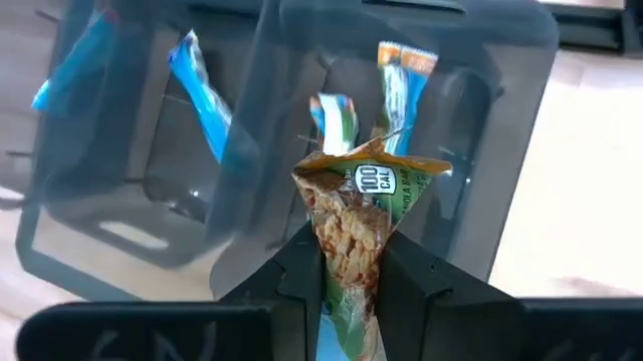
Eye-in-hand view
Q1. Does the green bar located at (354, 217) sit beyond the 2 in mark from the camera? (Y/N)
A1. Y.

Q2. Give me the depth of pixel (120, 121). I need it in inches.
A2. 10.8 in.

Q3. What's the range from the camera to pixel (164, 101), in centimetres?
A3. 29.7 cm.

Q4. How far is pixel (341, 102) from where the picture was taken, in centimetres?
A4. 23.0 cm.

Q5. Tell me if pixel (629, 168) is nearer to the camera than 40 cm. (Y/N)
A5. Y.

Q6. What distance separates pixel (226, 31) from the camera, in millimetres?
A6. 279 mm.

